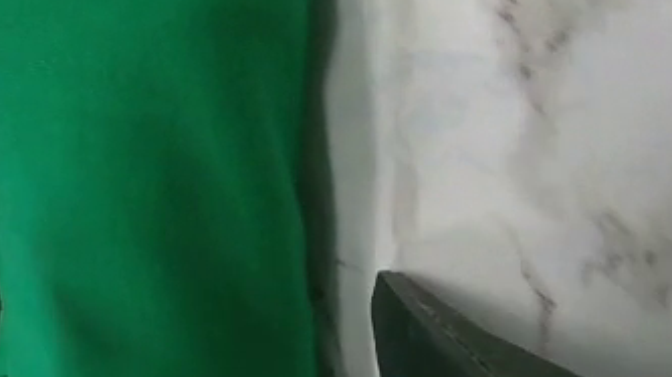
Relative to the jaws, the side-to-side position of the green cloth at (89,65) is 1.7 centimetres left.
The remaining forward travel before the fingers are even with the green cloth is 3.0 centimetres.
